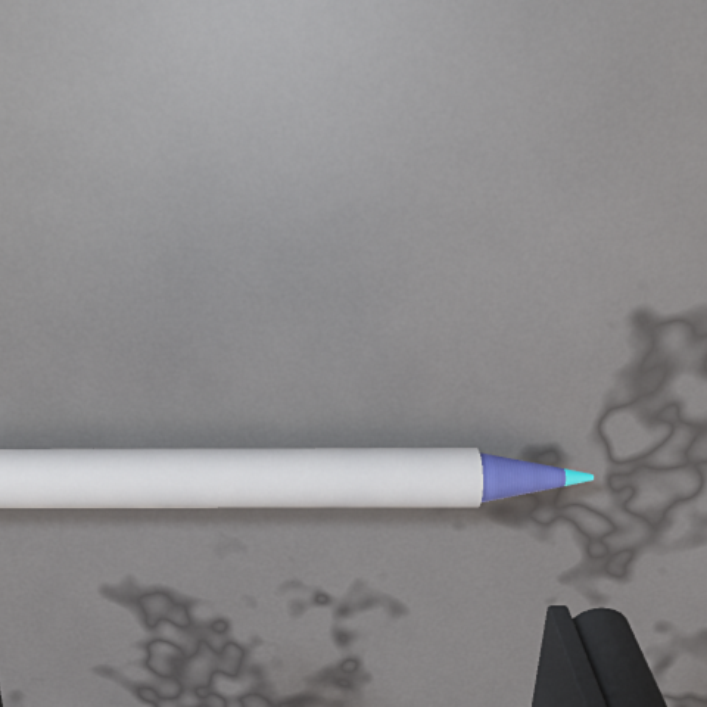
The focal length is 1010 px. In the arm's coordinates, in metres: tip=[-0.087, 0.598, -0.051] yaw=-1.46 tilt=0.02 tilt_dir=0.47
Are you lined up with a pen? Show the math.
Pen: at (233, 477)
Where the gripper would land: (266, 485)
Offset right in the picture ≈ -0.005 m
Offset up in the picture ≈ 0.001 m
Picture right, in the arm's axes = (cos(yaw), sin(yaw)) = (cos(-1.46), sin(-1.46)) = (0.111, -0.994)
Picture up, in the arm's axes = (-sin(yaw), cos(yaw)) = (0.994, 0.111)
Move = offset right × picture right + offset up × picture up = -0.005 × (0.111, -0.994) + 0.001 × (0.994, 0.111) = (0.000, 0.005) m
New position = tip + move = (-0.087, 0.598) + (0.000, 0.005) = (-0.087, 0.603) m
Distance to move = √(0.000² + 0.005²) = 0.005 m
Lined up (within 0.02 m)? 0.005 < 0.02, so yes
